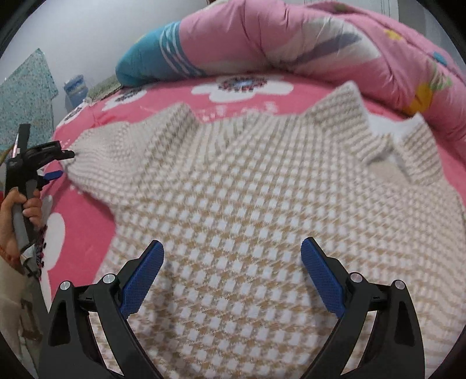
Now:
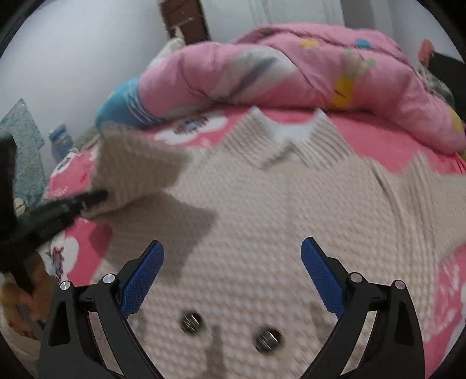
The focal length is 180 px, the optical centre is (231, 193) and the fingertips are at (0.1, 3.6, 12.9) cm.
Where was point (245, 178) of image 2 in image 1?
[349, 173]
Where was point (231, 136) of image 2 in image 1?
[322, 110]
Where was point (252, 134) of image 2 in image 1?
[348, 116]
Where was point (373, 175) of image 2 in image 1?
[458, 206]
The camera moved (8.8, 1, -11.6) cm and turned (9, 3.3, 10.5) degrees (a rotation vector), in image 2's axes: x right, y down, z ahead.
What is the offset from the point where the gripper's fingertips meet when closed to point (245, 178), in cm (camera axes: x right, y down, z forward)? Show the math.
In image 1: (349, 173)
Lens distortion: too large to triangulate
Depth by eye ≈ 26.5 cm
Right of the camera = (x − centre x) × depth / focal length = (245 − 231) × 26.5 / 180 = 2.1 cm
Down from the camera = (y − centre y) × depth / focal length = (178 − 193) × 26.5 / 180 = -2.2 cm
Offset = (right, down, depth) − fingertips = (2.1, -2.2, 26.5) − (0.1, 3.6, 12.9) = (2.0, -5.8, 13.6) cm
Would the fingertips close on that exact spot? no
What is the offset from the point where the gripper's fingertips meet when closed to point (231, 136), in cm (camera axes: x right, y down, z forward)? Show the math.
In image 1: (322, 110)
Lens distortion: too large to triangulate
Depth by eye ≈ 33.8 cm
Right of the camera ≈ 0.0 cm
Down from the camera ≈ -10.9 cm
Offset = (right, down, depth) − fingertips = (0.0, -10.9, 33.8) − (0.1, 3.6, 12.9) = (-0.1, -14.5, 20.9) cm
Would the fingertips close on that exact spot? no
